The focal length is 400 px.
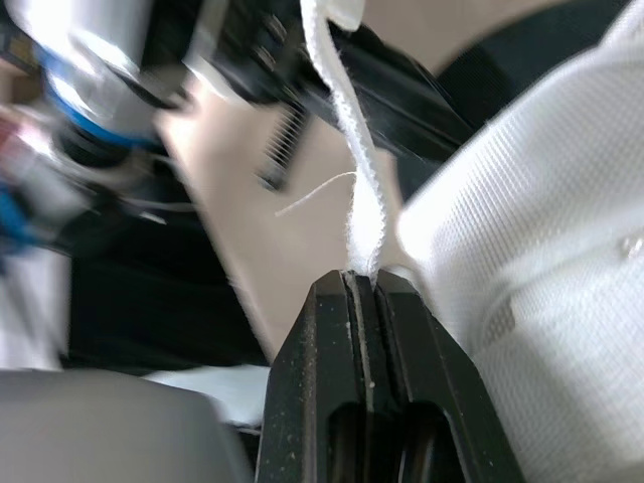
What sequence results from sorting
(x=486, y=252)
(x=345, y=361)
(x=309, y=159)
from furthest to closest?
1. (x=309, y=159)
2. (x=486, y=252)
3. (x=345, y=361)

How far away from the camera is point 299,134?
183mm

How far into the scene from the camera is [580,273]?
0.071 m

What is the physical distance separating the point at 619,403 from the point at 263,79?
121 mm

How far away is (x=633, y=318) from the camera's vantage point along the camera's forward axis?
6.2 centimetres

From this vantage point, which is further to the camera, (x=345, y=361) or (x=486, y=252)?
(x=486, y=252)

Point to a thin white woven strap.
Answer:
(355,141)

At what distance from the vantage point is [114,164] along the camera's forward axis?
250 mm

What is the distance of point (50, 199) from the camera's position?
0.252 m

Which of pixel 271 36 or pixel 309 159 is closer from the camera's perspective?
pixel 271 36

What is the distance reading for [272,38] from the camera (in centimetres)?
11.9

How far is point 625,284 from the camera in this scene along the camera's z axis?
0.214ft

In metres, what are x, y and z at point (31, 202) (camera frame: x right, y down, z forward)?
(-0.187, -0.027, 0.249)

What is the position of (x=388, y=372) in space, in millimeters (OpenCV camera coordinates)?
(10, 20, 61)

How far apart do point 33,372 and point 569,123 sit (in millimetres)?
265

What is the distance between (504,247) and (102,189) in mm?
259

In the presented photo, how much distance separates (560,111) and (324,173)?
13.8 cm

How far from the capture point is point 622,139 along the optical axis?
0.072m
